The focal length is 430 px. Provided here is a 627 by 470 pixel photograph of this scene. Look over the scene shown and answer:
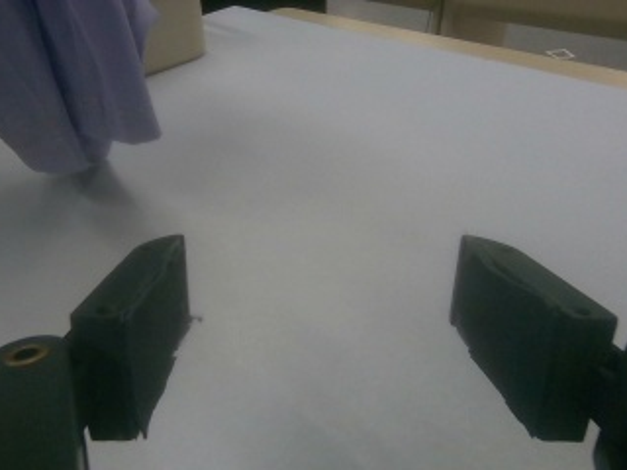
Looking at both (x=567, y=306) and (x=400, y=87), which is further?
(x=400, y=87)

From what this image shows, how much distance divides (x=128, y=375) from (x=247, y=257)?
0.536 ft

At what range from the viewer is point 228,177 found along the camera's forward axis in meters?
0.288

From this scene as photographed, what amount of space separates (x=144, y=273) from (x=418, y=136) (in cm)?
27.5

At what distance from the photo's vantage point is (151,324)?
7.4 centimetres

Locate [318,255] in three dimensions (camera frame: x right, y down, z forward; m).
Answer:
(0.002, 0.011, 0.229)

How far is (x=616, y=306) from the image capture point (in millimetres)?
198

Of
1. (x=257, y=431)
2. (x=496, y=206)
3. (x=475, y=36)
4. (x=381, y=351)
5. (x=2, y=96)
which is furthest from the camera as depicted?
(x=475, y=36)

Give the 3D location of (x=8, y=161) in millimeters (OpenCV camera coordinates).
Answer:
(-239, -58, 317)

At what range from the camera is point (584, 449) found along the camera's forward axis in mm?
148

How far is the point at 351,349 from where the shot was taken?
185 mm

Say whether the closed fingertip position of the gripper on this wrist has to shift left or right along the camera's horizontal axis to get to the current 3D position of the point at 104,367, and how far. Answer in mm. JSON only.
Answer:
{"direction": "left", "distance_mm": 34}

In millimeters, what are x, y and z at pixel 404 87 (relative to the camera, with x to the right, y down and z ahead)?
(80, -131, 384)

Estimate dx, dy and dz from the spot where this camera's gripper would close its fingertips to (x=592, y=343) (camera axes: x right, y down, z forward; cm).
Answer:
(4.3, 1.1, -4.3)

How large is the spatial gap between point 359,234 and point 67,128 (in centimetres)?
17.5

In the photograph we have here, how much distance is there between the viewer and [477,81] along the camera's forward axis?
1.263 feet

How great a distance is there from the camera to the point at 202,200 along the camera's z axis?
0.882 feet

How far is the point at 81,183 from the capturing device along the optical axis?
0.949ft

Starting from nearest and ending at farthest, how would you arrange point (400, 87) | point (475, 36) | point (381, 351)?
point (381, 351)
point (400, 87)
point (475, 36)

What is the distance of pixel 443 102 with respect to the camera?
1.174 feet

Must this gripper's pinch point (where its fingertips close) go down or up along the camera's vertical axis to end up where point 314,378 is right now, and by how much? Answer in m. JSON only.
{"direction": "down", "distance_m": 0.053}

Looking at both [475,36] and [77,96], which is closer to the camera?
[77,96]

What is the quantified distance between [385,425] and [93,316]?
128 millimetres

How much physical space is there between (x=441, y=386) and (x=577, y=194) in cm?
16.0

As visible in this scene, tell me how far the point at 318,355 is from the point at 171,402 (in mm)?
63

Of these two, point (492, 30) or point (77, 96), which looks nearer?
point (77, 96)

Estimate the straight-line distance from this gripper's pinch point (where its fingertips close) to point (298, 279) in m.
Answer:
0.105
